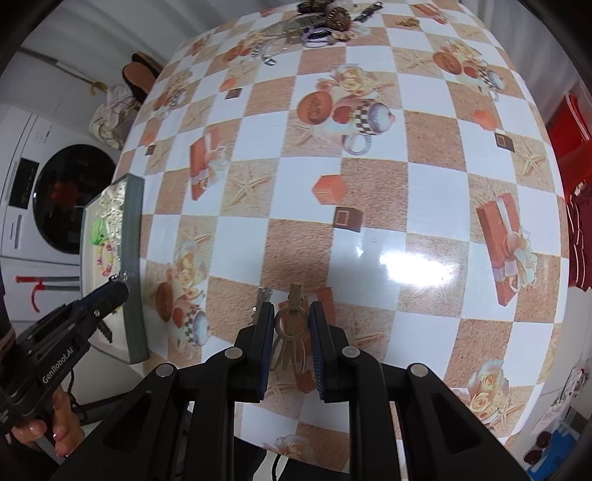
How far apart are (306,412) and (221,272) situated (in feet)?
0.564

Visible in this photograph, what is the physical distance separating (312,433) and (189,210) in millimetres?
293

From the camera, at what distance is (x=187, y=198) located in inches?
10.44

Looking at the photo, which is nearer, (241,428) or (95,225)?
(241,428)

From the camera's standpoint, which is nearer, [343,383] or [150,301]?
[343,383]

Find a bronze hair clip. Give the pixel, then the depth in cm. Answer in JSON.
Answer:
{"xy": [292, 327], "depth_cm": 13.3}

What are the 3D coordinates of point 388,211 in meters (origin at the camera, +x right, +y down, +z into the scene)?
(0.086, -0.036, 0.182)

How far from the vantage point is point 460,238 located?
0.157 m

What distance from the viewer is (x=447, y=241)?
16.1cm

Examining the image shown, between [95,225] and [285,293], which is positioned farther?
[95,225]

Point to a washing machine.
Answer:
(70,199)

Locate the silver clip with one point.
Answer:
[261,299]

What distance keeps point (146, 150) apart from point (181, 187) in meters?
0.159

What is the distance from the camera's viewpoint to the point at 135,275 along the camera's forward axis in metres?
0.280

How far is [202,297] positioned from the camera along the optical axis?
24.1 centimetres

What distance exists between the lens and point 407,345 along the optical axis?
164mm

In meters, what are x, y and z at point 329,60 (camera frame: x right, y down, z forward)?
(0.052, -0.253, 0.218)

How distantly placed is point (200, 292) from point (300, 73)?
303 mm

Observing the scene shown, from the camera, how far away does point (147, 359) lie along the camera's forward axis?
264 millimetres

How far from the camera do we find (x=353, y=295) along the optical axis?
186mm
